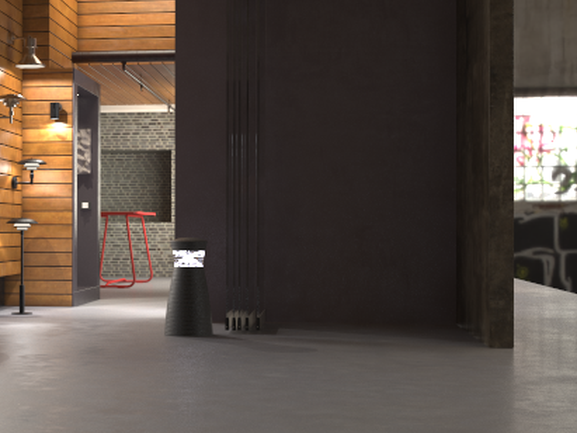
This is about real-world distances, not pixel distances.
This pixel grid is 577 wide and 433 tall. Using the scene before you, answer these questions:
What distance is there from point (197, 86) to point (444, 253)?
7.90 feet

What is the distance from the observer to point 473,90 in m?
9.01

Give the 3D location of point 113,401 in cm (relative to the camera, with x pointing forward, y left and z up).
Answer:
(539, 77, -81)

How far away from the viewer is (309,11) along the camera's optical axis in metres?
10.2

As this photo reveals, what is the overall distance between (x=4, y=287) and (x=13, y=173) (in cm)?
116

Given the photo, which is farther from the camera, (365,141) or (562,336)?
(365,141)

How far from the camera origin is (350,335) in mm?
9012

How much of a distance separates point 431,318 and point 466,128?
5.39 feet

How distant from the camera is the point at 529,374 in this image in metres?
6.70

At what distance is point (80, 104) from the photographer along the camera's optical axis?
43.1ft

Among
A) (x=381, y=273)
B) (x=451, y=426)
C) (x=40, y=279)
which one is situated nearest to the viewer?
(x=451, y=426)

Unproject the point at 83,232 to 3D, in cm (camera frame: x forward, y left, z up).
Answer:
(1314, 218, -17)

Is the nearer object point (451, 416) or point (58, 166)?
point (451, 416)

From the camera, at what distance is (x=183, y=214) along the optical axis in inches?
403

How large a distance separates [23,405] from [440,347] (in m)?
3.59

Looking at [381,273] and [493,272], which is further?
[381,273]

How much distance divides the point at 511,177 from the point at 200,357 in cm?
238

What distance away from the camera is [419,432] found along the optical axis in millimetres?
4736

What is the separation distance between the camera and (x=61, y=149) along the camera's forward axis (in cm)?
1187

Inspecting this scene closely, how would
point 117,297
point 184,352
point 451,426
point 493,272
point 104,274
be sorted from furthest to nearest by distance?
point 104,274 → point 117,297 → point 493,272 → point 184,352 → point 451,426

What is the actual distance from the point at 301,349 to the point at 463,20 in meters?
3.15

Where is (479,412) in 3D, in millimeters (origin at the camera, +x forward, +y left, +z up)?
(5280, -779, -810)

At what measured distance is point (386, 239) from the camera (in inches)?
401
